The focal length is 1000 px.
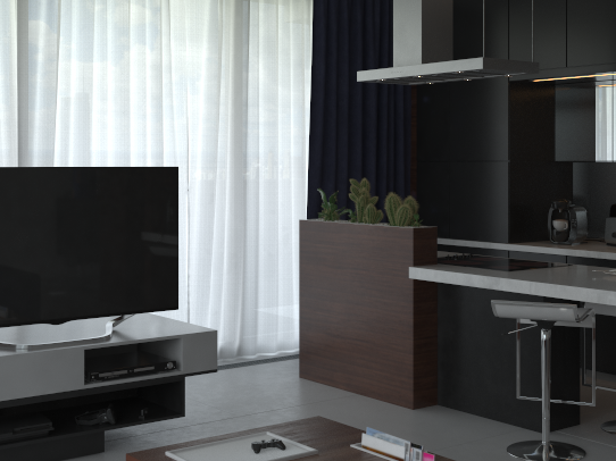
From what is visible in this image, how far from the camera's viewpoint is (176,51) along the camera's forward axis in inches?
252

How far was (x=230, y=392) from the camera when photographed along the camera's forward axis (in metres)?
5.83

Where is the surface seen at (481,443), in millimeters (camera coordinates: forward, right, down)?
(4725, 810, 991)

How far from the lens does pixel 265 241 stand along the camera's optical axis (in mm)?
6900

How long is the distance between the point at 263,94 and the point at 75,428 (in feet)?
9.81

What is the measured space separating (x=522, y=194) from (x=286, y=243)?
5.43 ft

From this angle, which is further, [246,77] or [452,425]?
[246,77]

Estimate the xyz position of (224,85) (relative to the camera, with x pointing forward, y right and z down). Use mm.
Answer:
(6619, -552, -959)

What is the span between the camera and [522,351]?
16.3ft

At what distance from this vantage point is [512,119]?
6.75 meters

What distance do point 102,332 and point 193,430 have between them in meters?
0.66

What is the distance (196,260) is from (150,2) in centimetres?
168

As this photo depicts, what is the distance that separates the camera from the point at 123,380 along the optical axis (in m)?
4.62

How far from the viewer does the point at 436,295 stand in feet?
17.8

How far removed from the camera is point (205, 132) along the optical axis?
21.6 feet

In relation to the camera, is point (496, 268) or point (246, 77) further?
point (246, 77)

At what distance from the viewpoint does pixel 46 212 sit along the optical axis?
4.57 meters

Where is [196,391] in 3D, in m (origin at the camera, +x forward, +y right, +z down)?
(5.86, -0.64, 0.92)

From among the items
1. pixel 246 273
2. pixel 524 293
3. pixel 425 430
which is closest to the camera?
pixel 524 293

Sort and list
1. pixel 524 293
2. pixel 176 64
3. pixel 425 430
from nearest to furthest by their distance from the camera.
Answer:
pixel 524 293 < pixel 425 430 < pixel 176 64

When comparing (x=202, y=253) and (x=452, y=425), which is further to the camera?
(x=202, y=253)

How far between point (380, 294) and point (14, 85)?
242cm

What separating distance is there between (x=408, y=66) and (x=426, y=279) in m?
1.25
